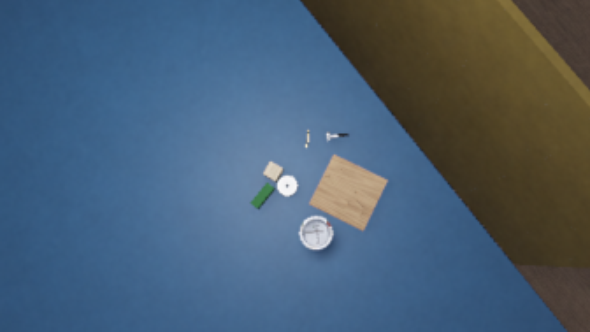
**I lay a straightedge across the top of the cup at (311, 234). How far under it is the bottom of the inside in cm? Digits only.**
4.6

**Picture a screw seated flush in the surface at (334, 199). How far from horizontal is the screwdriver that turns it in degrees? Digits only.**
90

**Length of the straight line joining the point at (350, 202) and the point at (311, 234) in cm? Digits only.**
10.5

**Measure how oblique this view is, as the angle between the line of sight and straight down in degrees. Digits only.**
11

